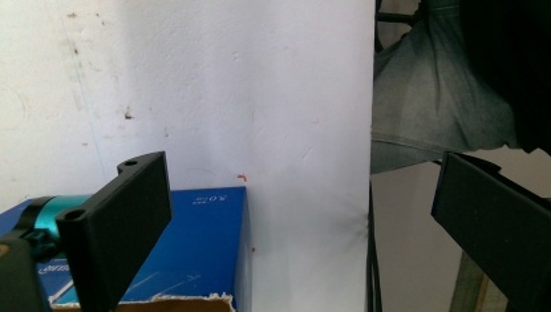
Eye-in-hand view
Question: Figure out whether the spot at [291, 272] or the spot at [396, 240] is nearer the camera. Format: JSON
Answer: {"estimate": "spot at [291, 272]"}

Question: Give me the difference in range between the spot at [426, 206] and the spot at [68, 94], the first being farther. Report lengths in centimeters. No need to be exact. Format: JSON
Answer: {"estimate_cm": 81}

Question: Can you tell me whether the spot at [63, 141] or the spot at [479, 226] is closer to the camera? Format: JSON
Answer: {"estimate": "spot at [479, 226]"}

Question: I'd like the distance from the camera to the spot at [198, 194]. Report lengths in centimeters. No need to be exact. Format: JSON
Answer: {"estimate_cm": 31}

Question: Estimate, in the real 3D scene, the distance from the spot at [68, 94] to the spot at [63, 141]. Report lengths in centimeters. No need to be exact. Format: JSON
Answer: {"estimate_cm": 5}

